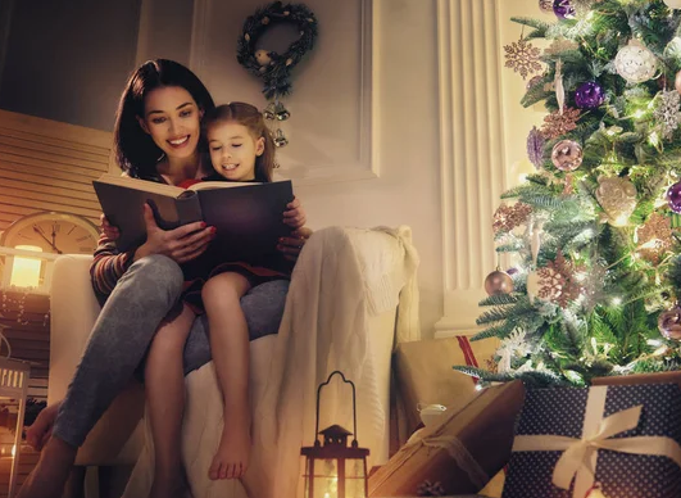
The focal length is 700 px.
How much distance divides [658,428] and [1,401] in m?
2.14

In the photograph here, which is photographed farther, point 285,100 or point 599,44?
point 285,100

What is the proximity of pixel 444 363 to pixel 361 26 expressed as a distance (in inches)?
58.0

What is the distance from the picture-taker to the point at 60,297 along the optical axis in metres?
1.58

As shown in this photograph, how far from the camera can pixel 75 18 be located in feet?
11.6

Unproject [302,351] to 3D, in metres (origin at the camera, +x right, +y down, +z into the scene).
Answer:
(-0.07, 0.19, 1.35)

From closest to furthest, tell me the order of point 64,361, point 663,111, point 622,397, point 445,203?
point 622,397, point 663,111, point 64,361, point 445,203

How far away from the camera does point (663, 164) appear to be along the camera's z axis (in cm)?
125

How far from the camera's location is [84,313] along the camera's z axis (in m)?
1.57

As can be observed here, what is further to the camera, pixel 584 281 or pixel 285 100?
pixel 285 100

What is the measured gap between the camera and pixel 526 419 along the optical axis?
111cm

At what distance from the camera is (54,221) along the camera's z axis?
9.52 feet

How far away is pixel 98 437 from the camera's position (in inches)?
55.4

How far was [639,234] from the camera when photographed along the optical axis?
1.26 meters

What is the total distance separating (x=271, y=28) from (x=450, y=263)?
126cm

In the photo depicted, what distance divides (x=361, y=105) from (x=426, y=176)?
39 centimetres

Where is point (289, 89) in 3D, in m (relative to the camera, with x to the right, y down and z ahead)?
(-0.20, -0.63, 2.75)

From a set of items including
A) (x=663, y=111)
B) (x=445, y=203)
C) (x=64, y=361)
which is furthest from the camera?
(x=445, y=203)

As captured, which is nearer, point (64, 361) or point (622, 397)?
point (622, 397)

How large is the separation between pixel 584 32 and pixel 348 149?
4.25 ft

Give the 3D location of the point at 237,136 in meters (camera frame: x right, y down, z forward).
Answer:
(-0.25, -0.27, 1.72)

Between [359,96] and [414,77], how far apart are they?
22 cm

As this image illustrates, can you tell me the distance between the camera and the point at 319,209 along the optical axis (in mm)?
2566
